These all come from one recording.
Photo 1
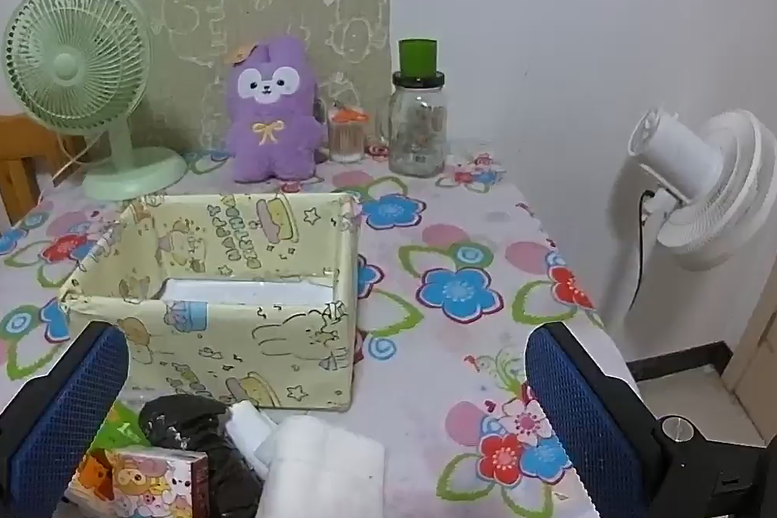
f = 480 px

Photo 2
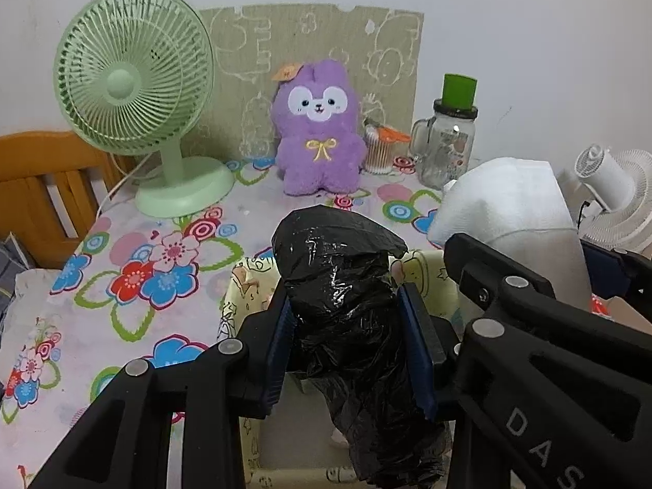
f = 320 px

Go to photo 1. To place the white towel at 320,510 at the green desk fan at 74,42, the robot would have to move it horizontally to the left in the image.
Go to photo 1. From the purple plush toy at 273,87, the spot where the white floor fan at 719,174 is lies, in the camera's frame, 69.8 cm right, 12.2 cm down and 10.3 cm back.
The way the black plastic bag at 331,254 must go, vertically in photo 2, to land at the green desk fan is up.
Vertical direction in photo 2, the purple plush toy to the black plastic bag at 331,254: down.
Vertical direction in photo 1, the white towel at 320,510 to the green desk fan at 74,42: up.
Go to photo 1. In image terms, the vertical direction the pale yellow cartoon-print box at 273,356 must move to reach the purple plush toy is up.
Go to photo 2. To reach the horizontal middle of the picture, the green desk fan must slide right.
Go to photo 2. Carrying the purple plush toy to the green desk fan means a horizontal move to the left in the frame.
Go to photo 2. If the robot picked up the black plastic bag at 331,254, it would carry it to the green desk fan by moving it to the left in the frame.
